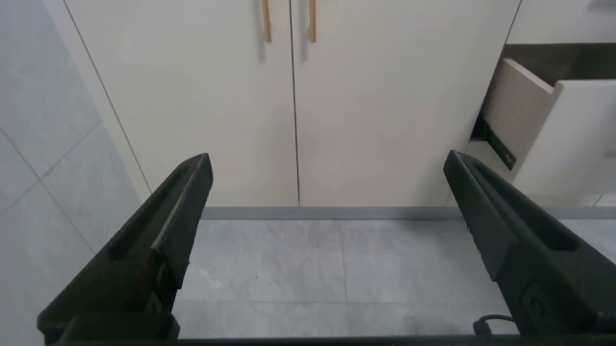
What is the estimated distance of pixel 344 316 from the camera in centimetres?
79.8

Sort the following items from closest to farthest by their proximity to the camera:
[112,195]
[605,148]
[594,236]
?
[605,148]
[112,195]
[594,236]

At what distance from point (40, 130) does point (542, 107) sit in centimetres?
90.1

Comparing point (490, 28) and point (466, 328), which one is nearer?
point (490, 28)

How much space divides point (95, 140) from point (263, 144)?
0.380 m

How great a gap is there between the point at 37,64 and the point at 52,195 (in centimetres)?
23.8

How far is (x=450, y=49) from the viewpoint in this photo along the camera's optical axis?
2.047 ft

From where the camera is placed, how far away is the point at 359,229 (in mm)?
1009

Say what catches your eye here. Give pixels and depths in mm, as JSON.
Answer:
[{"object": "grey floor", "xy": [318, 269], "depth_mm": 901}, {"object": "double cupboard doors", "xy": [289, 86], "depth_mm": 677}]

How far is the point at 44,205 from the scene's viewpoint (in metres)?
0.559

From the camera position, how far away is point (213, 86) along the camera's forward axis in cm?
67.6

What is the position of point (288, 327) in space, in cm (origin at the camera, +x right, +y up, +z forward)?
(-4.9, -37.8, 77.6)

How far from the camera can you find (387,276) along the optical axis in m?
0.881

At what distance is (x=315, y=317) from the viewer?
796mm

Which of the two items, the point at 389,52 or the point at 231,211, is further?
the point at 231,211

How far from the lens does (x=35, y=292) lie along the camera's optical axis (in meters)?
0.535

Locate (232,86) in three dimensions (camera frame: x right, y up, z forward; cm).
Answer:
(-16.3, 19.7, 67.5)

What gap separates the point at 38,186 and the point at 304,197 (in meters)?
0.595
